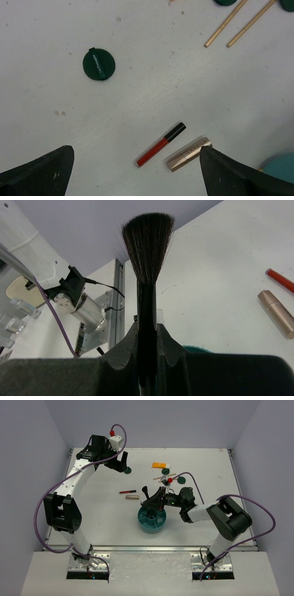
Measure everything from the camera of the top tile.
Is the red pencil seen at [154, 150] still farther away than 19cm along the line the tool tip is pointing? Nope
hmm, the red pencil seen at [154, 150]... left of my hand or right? Confirmed: right.
